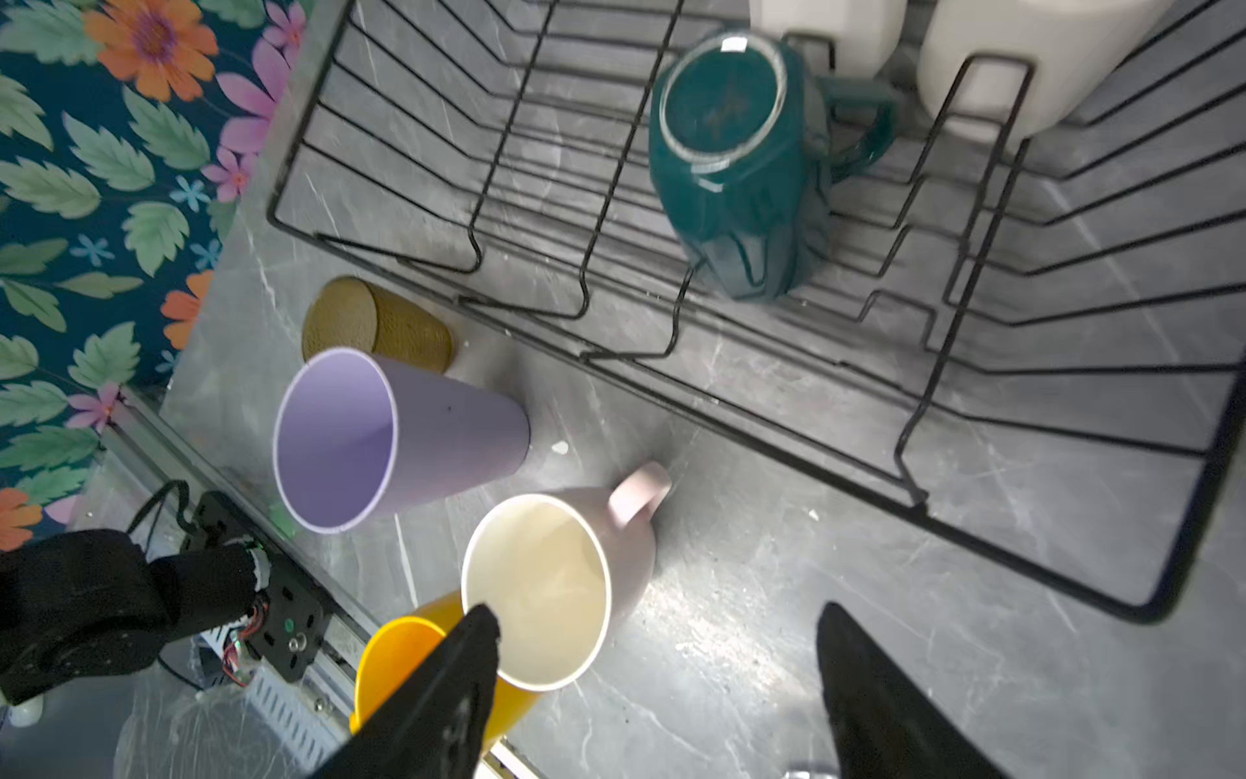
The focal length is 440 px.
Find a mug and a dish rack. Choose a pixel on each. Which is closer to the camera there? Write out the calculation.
Mug: at (742, 174), depth ≈ 15.9 cm
Dish rack: at (1019, 374), depth ≈ 23.4 cm
Compare the depths: 15.9 < 23.4
Closer: mug
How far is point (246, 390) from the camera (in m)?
0.45
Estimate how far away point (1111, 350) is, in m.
0.22
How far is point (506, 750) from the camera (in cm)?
30.8
